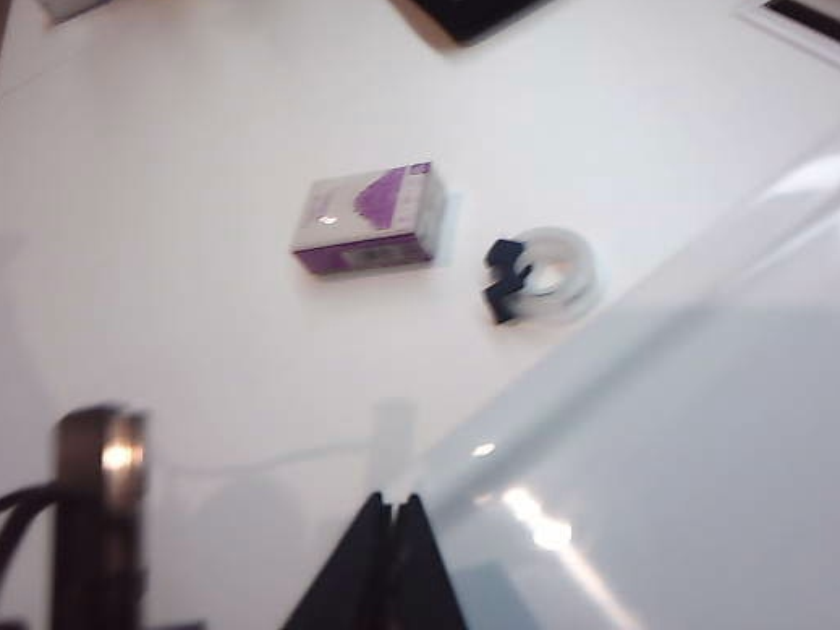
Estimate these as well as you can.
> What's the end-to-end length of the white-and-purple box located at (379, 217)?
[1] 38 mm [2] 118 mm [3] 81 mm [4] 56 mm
[3]
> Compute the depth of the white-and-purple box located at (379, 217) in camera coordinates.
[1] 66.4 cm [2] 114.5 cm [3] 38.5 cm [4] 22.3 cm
[3]
